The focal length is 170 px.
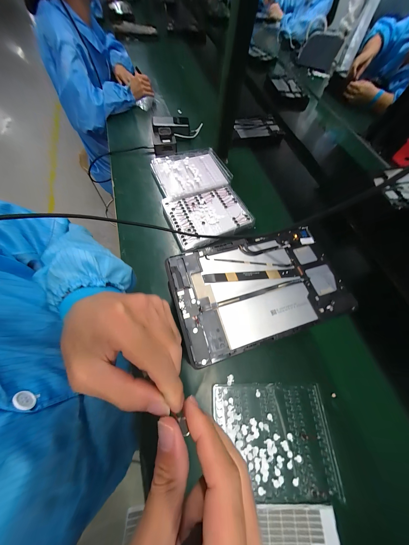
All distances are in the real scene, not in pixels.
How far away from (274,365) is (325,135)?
144.1 centimetres

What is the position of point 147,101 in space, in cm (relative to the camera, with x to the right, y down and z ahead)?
(-25.6, -77.1, 78.1)

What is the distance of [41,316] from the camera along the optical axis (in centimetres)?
20.4

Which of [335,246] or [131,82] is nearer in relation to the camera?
[335,246]

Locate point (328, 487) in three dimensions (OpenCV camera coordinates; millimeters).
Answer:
(206, 357, 287)

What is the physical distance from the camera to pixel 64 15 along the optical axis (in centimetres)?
57.4

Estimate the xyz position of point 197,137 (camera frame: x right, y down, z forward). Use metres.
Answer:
(-0.028, -0.523, 0.668)

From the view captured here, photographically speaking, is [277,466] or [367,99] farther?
[367,99]

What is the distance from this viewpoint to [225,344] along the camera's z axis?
0.207m

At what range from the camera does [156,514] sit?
96mm

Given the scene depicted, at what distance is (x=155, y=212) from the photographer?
50.5cm

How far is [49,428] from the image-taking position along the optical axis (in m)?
0.176

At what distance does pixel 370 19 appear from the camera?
3.583ft

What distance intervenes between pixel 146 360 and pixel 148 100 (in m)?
1.077

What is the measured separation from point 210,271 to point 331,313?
6.83 inches

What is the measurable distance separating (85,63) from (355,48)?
68.51 inches

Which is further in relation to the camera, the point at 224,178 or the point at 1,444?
the point at 224,178

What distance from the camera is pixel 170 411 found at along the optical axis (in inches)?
4.80

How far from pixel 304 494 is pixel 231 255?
408mm

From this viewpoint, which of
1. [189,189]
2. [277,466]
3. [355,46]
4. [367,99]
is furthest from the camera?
[355,46]

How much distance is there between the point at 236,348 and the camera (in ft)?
0.680

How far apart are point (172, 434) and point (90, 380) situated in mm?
66

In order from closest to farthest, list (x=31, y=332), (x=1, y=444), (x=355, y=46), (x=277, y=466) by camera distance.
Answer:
(x=1, y=444), (x=31, y=332), (x=277, y=466), (x=355, y=46)
